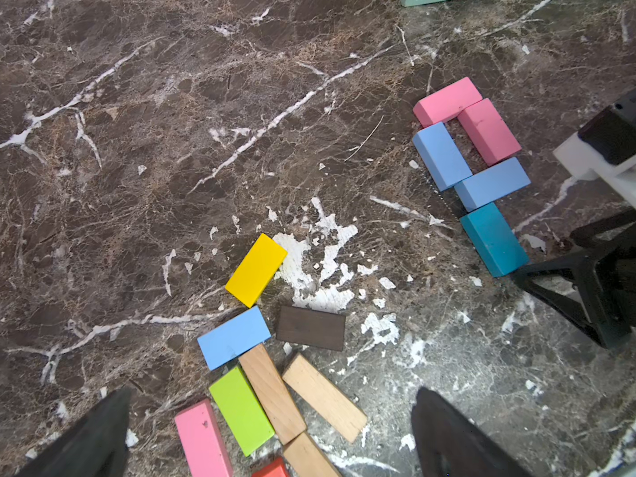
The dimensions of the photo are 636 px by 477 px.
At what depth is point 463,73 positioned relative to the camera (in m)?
0.364

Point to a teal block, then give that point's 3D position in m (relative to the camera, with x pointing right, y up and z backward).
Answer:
(493,239), at (0.160, -0.001, -0.310)

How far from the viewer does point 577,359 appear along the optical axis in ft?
1.025

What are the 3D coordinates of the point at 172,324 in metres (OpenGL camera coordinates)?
(-0.138, -0.076, -0.264)

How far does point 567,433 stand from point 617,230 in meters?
0.169

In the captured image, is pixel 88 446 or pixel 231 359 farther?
pixel 231 359

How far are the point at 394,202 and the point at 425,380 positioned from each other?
6.24 inches

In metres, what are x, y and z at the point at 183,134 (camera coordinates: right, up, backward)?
(-0.147, 0.106, -0.305)

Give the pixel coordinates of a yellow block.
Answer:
(256,271)

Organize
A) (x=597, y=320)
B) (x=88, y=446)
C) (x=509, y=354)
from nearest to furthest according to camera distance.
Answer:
(x=88, y=446) → (x=597, y=320) → (x=509, y=354)

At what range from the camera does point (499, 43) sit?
378 millimetres

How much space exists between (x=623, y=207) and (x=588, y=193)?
3.4 centimetres

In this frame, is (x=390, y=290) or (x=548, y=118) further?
(x=548, y=118)

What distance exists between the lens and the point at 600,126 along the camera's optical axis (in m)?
0.225

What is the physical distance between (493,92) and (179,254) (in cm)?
37.6

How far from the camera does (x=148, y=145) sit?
29.7cm

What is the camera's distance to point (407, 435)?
27.7 centimetres

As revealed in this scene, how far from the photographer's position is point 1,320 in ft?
0.794

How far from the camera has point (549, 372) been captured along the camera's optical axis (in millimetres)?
306
